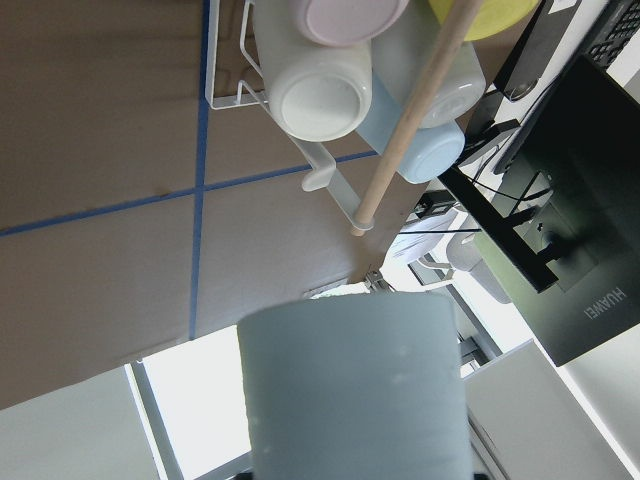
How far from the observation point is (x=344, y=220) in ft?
2.41

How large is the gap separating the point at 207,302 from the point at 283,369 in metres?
0.65

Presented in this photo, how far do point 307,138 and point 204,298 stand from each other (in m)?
0.50

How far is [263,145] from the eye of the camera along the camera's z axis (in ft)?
1.65

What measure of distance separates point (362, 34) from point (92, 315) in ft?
1.75

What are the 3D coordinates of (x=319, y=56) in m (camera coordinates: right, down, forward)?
(-0.001, -0.091, 0.231)

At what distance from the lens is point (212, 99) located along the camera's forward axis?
0.41 meters

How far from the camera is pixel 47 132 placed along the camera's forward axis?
1.204 feet

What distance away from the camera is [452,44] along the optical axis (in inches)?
9.42

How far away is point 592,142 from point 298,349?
675 mm

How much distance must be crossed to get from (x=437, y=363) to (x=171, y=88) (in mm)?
357

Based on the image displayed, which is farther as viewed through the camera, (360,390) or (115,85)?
(115,85)

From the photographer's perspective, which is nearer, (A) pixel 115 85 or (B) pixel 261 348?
(B) pixel 261 348

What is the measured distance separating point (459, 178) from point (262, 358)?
0.77 m

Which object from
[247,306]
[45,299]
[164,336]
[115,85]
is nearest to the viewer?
[115,85]

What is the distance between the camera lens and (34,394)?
691 millimetres

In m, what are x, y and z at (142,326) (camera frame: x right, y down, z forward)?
(-0.266, 0.131, 0.688)

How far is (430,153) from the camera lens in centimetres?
35.5

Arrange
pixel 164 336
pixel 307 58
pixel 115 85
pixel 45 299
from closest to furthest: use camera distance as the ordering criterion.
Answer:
pixel 307 58 → pixel 115 85 → pixel 45 299 → pixel 164 336

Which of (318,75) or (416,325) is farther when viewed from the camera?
(318,75)

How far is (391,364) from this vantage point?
0.10 m

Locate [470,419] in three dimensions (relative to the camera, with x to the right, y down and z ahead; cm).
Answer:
(26.5, 32.2, 82.2)

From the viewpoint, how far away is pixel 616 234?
0.65 metres
